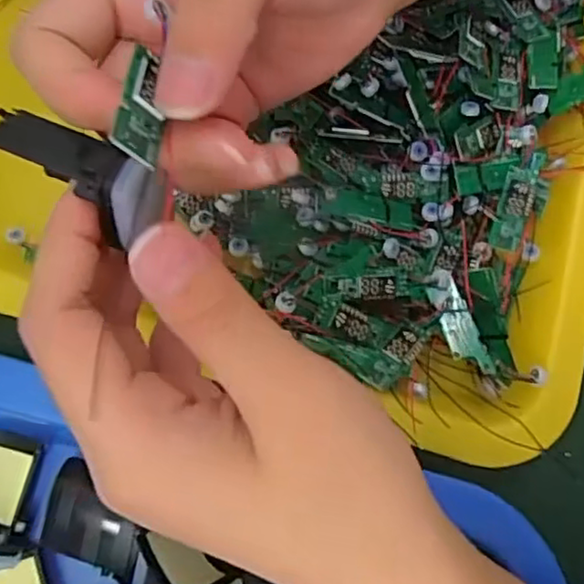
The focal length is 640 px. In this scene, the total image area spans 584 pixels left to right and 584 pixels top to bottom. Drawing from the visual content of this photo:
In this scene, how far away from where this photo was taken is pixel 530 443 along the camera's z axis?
0.805 ft

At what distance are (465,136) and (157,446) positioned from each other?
18.5 cm

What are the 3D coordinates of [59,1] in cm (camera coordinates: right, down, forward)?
(-5.8, -7.3, 14.9)

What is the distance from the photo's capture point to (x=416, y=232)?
266 mm

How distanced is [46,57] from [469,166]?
0.175 metres

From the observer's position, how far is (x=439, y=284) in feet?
0.858

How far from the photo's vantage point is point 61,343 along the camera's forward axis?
5.64 inches

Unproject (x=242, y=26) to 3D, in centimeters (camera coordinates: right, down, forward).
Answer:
(-1.1, -5.9, 13.4)

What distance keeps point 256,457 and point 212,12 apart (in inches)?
3.79

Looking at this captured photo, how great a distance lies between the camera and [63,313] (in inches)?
5.67

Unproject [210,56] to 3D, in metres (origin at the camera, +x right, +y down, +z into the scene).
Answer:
(-0.018, -0.053, 0.134)

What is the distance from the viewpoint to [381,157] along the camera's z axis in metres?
0.266

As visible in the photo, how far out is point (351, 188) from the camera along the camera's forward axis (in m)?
0.260

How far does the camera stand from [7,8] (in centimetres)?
28.1

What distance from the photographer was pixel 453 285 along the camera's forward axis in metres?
0.261
